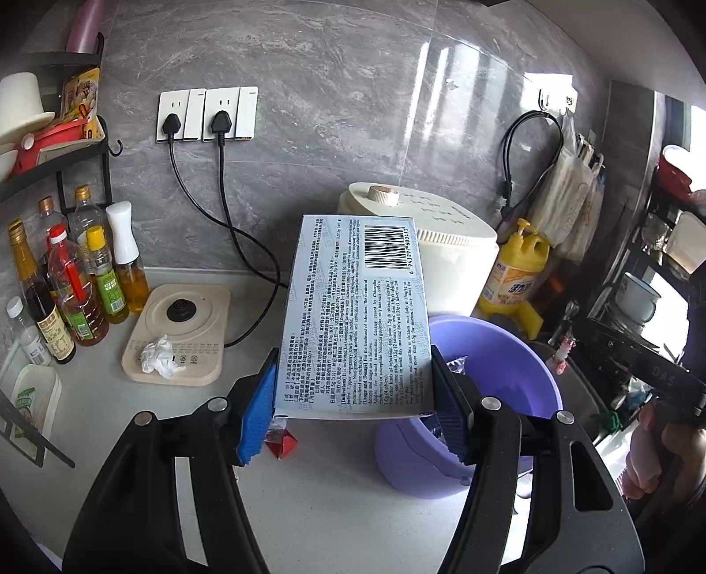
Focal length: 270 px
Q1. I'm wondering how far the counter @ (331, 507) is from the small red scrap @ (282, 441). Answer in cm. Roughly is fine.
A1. 10 centimetres

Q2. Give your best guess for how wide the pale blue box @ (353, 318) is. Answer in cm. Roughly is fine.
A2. 6 centimetres

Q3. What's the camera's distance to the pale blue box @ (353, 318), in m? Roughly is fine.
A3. 0.11 metres

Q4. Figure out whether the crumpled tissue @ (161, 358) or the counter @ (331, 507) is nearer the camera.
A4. The counter

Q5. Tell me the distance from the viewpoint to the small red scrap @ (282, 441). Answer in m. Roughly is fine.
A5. 0.27 metres

